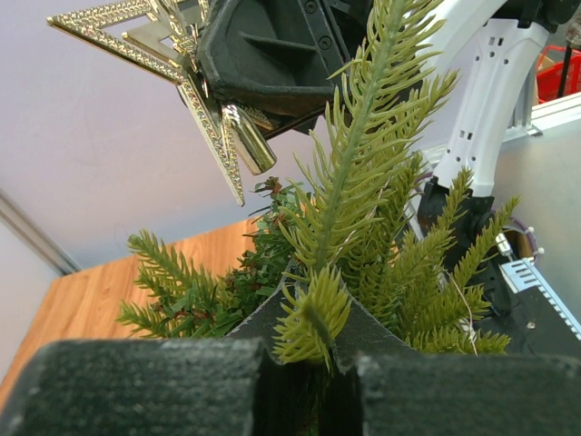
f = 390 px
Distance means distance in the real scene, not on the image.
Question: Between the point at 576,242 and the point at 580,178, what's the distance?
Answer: 148 mm

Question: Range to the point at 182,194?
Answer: 824 mm

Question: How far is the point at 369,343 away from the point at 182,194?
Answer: 790 mm

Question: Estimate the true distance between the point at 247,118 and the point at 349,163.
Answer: 44 mm

